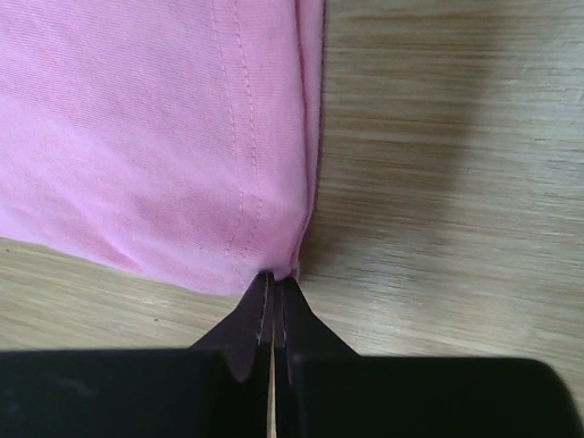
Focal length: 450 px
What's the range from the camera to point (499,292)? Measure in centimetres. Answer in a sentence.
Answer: Point (499,292) lies at roughly 12.9 cm from the camera.
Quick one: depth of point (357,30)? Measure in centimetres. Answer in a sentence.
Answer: Seen from the camera, point (357,30) lies at a depth of 10.1 cm.
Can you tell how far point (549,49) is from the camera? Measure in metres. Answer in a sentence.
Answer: In this image, the depth of point (549,49) is roughly 0.091 m.
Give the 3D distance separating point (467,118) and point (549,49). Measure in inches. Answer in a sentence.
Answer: The real-world distance between point (467,118) and point (549,49) is approximately 0.8 in.
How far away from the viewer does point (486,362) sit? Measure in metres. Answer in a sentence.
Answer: Measured from the camera, point (486,362) is 0.035 m away.
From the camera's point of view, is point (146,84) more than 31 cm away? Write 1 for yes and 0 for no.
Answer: 0
